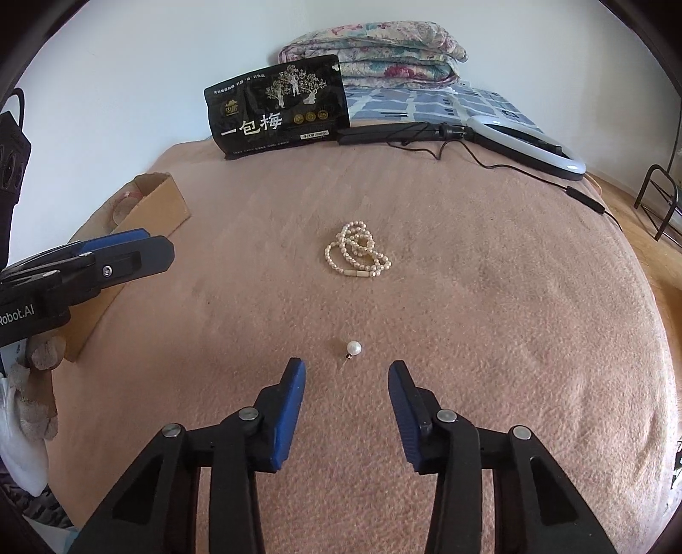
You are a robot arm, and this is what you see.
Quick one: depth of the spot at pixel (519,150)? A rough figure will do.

285 mm

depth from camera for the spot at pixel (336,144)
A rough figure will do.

362 mm

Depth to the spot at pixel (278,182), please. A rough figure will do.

302 mm

